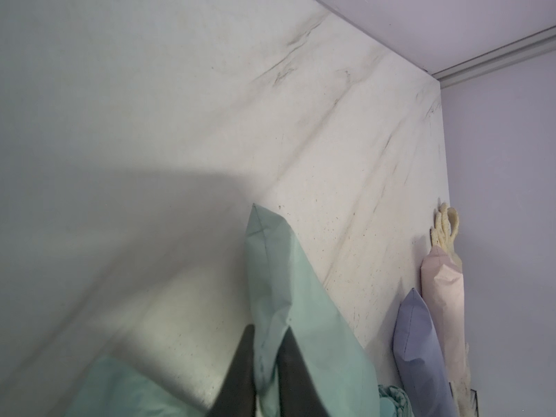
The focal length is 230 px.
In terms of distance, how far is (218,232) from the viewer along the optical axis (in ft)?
0.427

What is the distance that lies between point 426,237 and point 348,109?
0.274 meters

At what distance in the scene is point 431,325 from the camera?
10.93 inches

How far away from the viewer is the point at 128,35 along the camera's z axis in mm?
102

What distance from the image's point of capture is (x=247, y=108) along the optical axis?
0.482ft

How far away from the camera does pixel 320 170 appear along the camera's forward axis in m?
0.199

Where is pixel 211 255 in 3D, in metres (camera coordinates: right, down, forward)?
(-0.036, 0.024, 0.127)

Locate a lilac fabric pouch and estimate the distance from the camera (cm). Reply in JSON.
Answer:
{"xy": [417, 347], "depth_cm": 26.0}

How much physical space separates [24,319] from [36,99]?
0.073 metres

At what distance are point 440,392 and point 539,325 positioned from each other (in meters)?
0.427

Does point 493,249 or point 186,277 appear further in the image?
point 493,249

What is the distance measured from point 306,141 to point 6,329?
181mm

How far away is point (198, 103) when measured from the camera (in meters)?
0.124

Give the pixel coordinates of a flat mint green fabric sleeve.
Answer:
(278, 281)

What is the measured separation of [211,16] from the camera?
0.131 metres

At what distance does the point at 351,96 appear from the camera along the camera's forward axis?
0.789 feet

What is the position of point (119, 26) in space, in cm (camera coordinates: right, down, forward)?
(-7.0, -7.5, 10.0)

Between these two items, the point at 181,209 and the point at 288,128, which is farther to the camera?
the point at 288,128

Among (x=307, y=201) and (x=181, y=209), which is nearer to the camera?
(x=181, y=209)

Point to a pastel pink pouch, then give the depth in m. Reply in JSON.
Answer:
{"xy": [443, 300], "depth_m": 0.334}
